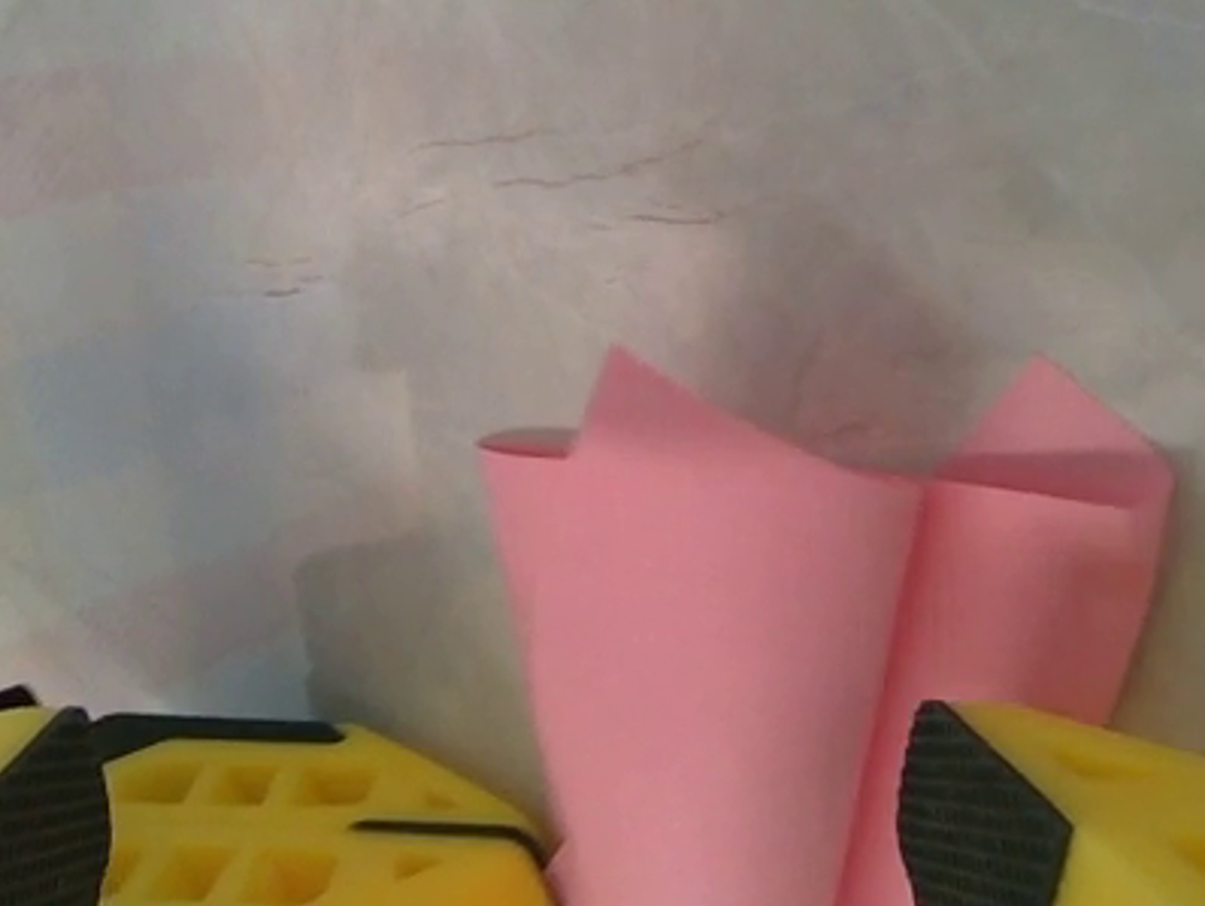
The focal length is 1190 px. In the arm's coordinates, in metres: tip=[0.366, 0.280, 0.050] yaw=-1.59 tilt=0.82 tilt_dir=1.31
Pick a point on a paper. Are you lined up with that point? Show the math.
Paper: at (743, 607)
Spot straight below the gripper: (744, 612)
Offset right in the image: about -0.001 m
Offset up in the image: about 0.000 m
Image right, in the arm's axes = (cos(yaw), sin(yaw)) = (cos(-1.59), sin(-1.59)) = (-0.019, -1.000)
Image up, in the arm's axes = (-sin(yaw), cos(yaw)) = (1.000, -0.019)
Move = offset right * image right + offset up * image up = -0.001 * (-0.019, -1.000) + 0.000 * (1.000, -0.019) = (0.000, 0.001) m
New position = tip + move = (0.366, 0.280) + (0.000, 0.001) = (0.366, 0.281) m
Distance to move = sqrt(0.000^2 + 0.001^2) = 0.001 m
Lined up (within 0.02 m)? 0.001 < 0.02, so yes
